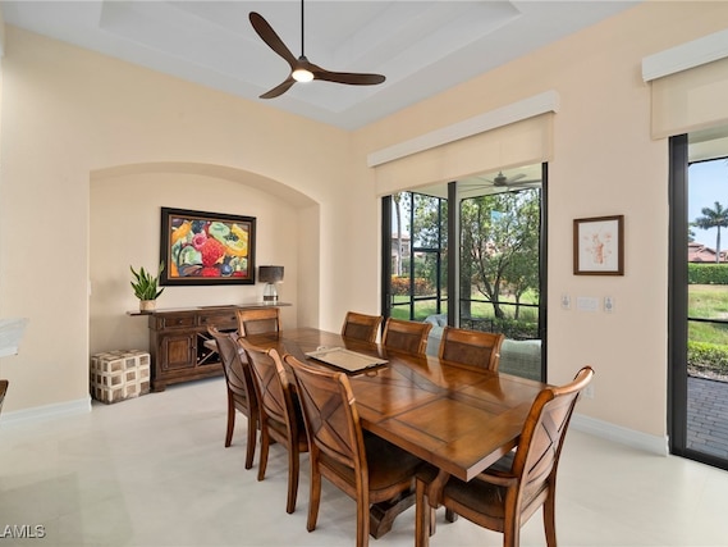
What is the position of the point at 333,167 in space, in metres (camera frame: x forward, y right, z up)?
(5.36, -0.44, 1.53)

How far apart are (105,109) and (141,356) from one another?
2477 millimetres

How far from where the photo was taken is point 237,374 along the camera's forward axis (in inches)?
102

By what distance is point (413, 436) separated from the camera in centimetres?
141

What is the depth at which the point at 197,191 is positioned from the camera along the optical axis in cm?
472

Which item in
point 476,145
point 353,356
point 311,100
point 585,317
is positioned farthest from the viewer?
point 311,100

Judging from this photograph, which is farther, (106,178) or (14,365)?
(106,178)

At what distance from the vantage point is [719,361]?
104 inches

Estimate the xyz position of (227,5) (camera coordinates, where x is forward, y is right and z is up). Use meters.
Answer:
(3.52, -1.29, 2.52)

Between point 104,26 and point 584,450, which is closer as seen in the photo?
point 584,450

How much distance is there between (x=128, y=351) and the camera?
160 inches

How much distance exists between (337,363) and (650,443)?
7.90 feet

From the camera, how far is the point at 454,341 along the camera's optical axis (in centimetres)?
259

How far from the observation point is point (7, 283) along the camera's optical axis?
124 inches

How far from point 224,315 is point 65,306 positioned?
4.85 ft

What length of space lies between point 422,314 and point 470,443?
357 centimetres

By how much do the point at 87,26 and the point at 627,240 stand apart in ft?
15.7

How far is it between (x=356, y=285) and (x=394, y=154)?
6.11 feet

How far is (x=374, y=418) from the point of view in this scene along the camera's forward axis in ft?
5.14

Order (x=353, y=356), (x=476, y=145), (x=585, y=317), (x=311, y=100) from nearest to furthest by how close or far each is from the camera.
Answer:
(x=353, y=356) → (x=585, y=317) → (x=476, y=145) → (x=311, y=100)

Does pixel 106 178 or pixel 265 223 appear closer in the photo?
pixel 106 178

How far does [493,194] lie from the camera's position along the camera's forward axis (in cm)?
406

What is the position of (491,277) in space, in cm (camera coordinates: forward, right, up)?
(404, 139, -4)
